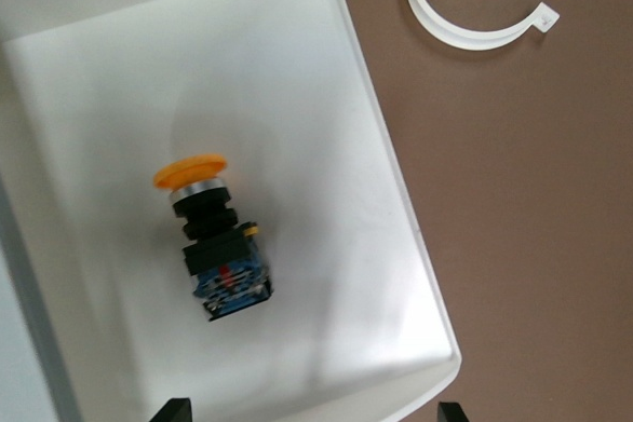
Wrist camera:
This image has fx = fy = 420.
I need to know whether the button at 214,243 is less than 200 mm from the hand's fingertips. Reply YES or NO. -> YES
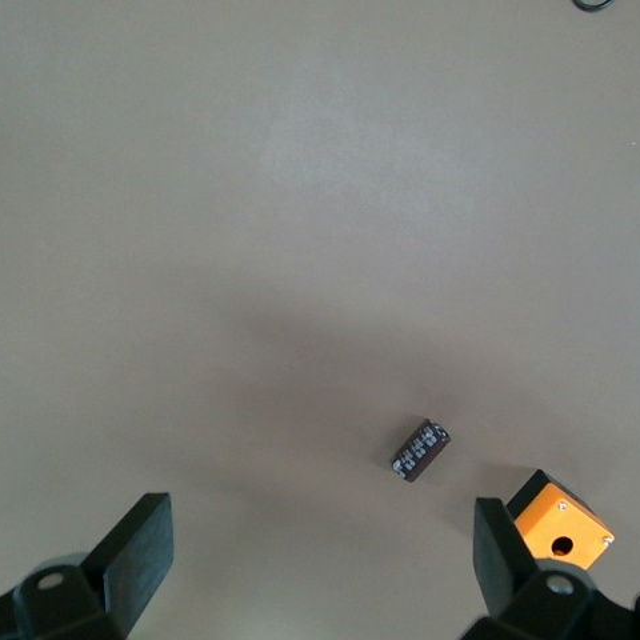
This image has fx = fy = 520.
I need to know whether the small black block is less than 870 mm from the hand's fingertips. Reply YES or NO. -> YES
